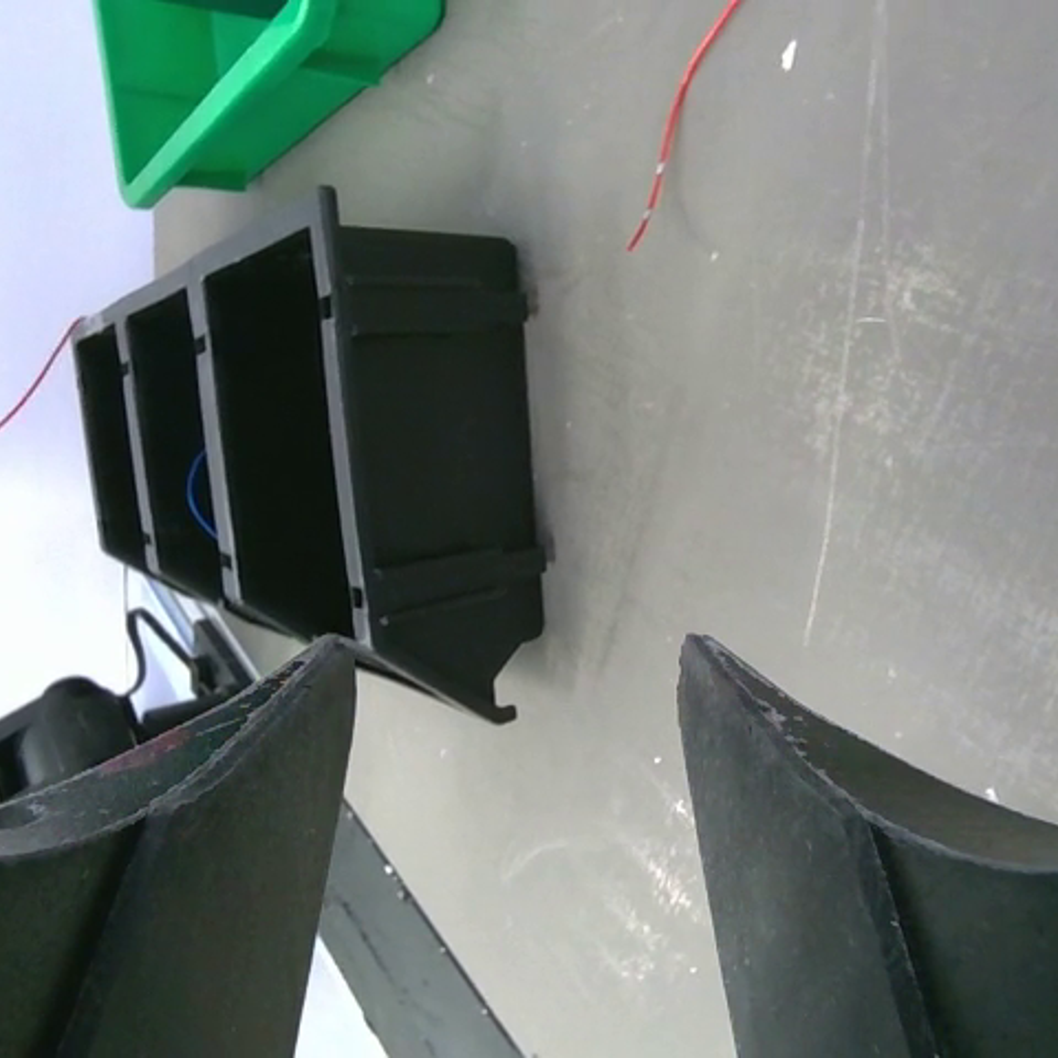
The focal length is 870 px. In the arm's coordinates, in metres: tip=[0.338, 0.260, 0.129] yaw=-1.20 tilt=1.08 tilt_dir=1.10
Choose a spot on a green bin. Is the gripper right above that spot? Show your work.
Green bin: pixel (265, 89)
Going straight down, the gripper lands at: (865, 574)
Offset right in the picture ≈ -0.223 m
Offset up in the picture ≈ 0.160 m
Picture right, in the arm's axes = (cos(yaw), sin(yaw)) = (cos(-1.20), sin(-1.20)) = (0.362, -0.932)
Picture up, in the arm's axes = (-sin(yaw), cos(yaw)) = (0.932, 0.362)
Move = offset right × picture right + offset up × picture up = -0.223 × (0.362, -0.932) + 0.160 × (0.932, 0.362) = (0.068, 0.266) m
New position = tip + move = (0.338, 0.260) + (0.068, 0.266) = (0.406, 0.526) m
Distance to move = √(0.068² + 0.266²) = 0.275 m
Lined up (within 0.02 m)? 0.275 ≥ 0.02, so no
